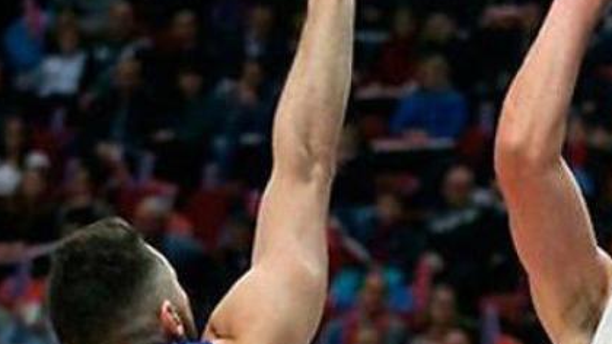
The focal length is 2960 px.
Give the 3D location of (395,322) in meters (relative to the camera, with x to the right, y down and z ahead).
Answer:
(0.55, 0.93, 18.12)

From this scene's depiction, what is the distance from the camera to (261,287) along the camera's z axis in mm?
6236

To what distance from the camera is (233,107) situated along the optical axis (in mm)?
20991

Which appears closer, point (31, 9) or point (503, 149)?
point (503, 149)

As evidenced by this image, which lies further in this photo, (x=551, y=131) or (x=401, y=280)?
(x=401, y=280)

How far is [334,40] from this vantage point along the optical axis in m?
6.49

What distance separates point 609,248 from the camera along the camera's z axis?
18.1 m

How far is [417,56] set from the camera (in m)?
21.1

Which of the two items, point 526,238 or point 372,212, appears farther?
point 372,212

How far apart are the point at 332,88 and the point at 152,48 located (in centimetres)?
1554

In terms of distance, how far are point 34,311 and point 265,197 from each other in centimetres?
1299

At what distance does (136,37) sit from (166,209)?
2862 millimetres

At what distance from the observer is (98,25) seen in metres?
22.8

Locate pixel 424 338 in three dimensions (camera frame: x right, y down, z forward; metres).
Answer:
(0.72, 1.01, 17.88)

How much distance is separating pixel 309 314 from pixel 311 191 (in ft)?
0.97

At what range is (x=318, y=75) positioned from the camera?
6.48 m

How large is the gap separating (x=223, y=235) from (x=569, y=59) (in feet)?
42.0

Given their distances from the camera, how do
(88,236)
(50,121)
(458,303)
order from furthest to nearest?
1. (50,121)
2. (458,303)
3. (88,236)

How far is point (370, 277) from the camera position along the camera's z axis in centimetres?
1846

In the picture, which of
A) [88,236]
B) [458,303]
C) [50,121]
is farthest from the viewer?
[50,121]

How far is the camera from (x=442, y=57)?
20.6m

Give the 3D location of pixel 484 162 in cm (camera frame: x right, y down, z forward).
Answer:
(120, -6, 1982)

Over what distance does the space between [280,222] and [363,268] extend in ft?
42.7
